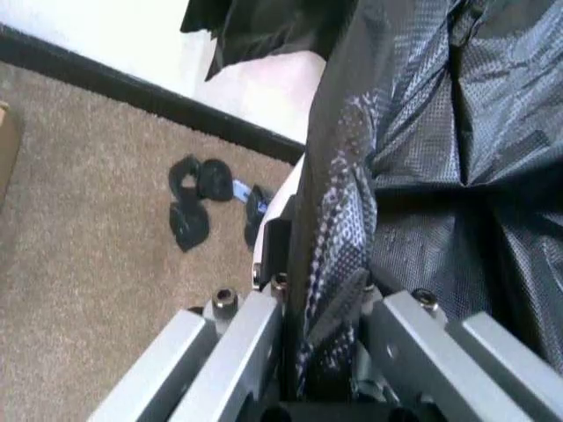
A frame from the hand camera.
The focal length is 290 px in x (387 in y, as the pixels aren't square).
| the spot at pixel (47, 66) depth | 394 millimeters. |
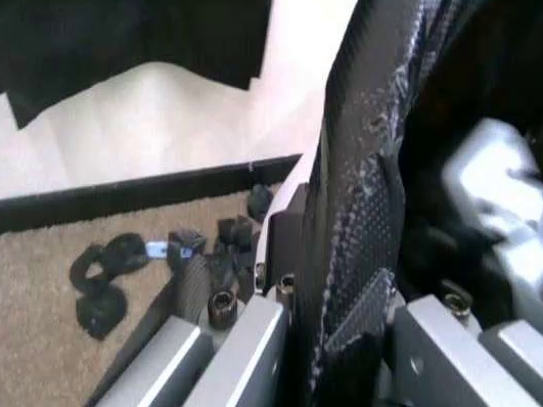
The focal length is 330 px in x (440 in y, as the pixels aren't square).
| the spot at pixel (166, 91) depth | 490 millimeters. |
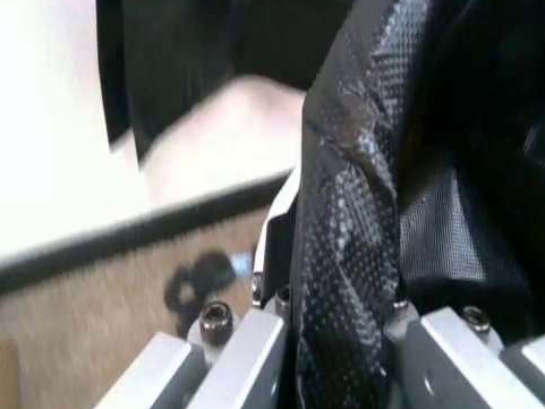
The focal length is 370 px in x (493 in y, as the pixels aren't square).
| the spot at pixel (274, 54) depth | 464 millimeters. |
